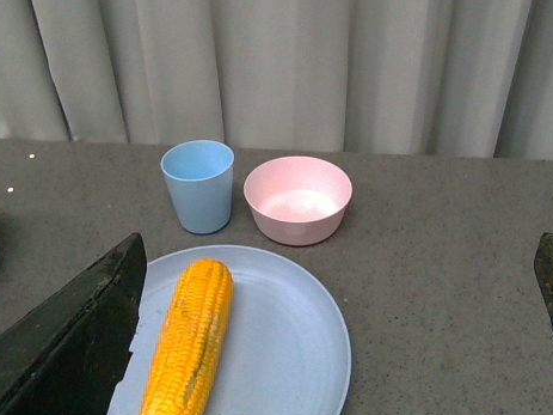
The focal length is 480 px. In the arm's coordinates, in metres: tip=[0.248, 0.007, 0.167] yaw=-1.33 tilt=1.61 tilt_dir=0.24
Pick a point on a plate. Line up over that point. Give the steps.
Plate: at (287, 356)
Where the gripper would land: below the image
Error right in the image ≈ -0.017 m
Error up in the image ≈ 0.185 m
Image right, in the arm's axes = (cos(yaw), sin(yaw)) = (cos(-1.33), sin(-1.33)) = (0.238, -0.971)
Image up, in the arm's axes = (-sin(yaw), cos(yaw)) = (0.971, 0.238)
Move = error right · image right + error up · image up = -0.017 · (0.238, -0.971) + 0.185 · (0.971, 0.238) = (0.176, 0.061) m
Goal = tip + move = (0.248, 0.007) + (0.176, 0.061) = (0.424, 0.068) m
Length of the move = √(0.176² + 0.061²) = 0.186 m
Already lined up (within 0.02 m)? 0.186 ≥ 0.02, so no
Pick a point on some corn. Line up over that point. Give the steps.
Corn: at (184, 366)
Where the gripper would land: below the image
Error right in the image ≈ -0.089 m
Error up in the image ≈ 0.144 m
Image right, in the arm's axes = (cos(yaw), sin(yaw)) = (cos(-1.33), sin(-1.33)) = (0.238, -0.971)
Image up, in the arm's axes = (-sin(yaw), cos(yaw)) = (0.971, 0.238)
Move = error right · image right + error up · image up = -0.089 · (0.238, -0.971) + 0.144 · (0.971, 0.238) = (0.119, 0.121) m
Goal = tip + move = (0.248, 0.007) + (0.119, 0.121) = (0.367, 0.128) m
Length of the move = √(0.119² + 0.121²) = 0.170 m
Already lined up (within 0.02 m)? 0.170 ≥ 0.02, so no
